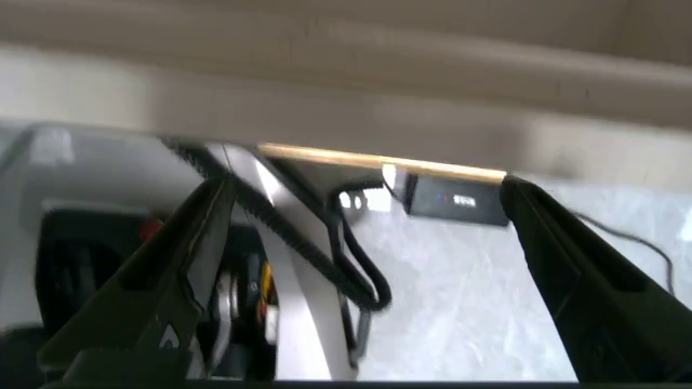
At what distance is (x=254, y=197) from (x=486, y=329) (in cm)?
69.8

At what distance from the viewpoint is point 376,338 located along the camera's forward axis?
867 mm

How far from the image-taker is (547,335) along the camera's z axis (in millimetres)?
869

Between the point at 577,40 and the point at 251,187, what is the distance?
0.365 m

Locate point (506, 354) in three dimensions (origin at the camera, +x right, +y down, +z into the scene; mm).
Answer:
(416, 411, 895)

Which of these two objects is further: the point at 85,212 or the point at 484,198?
the point at 484,198

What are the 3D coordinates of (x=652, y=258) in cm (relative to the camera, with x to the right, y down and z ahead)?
(70.7, 14.8, 80.0)

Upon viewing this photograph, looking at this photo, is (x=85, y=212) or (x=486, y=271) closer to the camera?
(x=85, y=212)

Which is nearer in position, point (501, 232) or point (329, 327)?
point (329, 327)

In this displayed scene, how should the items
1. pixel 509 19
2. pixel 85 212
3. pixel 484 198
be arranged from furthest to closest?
pixel 484 198 → pixel 85 212 → pixel 509 19

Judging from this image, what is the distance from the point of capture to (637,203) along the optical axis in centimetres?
74.7

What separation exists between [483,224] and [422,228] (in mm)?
128

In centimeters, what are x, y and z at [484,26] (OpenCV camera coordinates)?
(10.3, -12.2, 25.5)

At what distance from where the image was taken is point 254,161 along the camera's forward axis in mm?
447

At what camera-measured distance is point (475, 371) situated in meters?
0.914

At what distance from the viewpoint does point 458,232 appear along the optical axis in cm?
78.0

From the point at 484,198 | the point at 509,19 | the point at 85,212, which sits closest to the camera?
the point at 509,19

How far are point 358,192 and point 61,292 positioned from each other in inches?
20.14

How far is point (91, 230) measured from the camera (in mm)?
455

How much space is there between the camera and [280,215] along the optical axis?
1.531 feet

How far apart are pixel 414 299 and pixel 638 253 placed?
515 mm

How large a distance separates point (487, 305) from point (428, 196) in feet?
1.099

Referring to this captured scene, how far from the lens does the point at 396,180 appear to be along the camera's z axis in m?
0.725
